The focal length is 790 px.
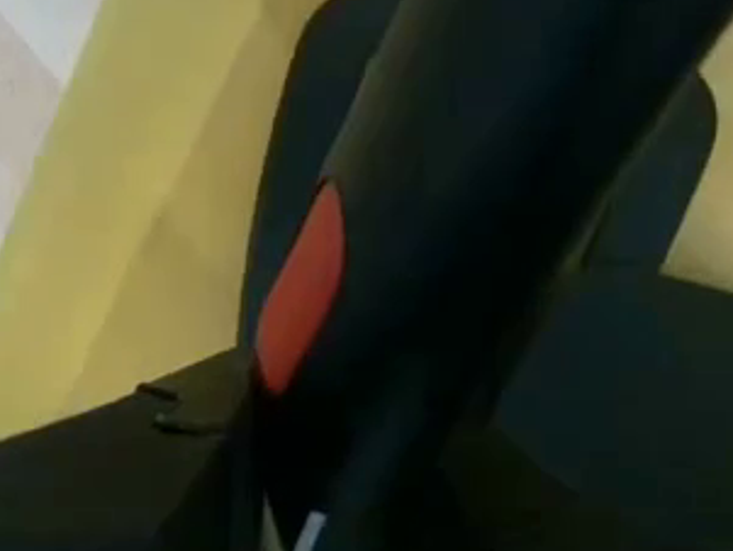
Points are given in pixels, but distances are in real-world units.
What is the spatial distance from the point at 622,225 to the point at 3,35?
0.13 m

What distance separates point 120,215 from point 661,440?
0.12m

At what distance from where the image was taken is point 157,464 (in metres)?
0.06

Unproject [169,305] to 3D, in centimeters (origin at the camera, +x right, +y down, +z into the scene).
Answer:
(-4.5, 0.7, 17.7)

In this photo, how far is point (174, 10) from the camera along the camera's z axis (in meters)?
0.16

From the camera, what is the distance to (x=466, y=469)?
0.07 m

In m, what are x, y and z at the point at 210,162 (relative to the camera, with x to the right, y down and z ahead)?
(-0.034, -0.024, 0.167)

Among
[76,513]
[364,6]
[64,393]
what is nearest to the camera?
[76,513]

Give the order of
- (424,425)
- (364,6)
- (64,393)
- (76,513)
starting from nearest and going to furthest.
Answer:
(76,513) < (424,425) < (364,6) < (64,393)

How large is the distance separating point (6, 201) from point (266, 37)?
70 mm

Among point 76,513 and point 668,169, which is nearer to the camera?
point 76,513

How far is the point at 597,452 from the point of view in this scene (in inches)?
6.93

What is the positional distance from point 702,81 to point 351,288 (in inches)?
4.52

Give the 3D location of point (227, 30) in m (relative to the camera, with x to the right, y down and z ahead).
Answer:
(-0.029, -0.050, 0.159)

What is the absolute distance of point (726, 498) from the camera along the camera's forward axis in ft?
0.59

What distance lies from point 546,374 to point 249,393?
0.10m

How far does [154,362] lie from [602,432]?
98 millimetres

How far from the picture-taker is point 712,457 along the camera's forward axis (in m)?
0.18

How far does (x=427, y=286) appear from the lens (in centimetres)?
6.5

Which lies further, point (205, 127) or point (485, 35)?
point (205, 127)

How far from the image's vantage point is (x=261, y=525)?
9.1cm

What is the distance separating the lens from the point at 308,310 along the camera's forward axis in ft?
0.25

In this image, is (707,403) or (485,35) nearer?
(485,35)
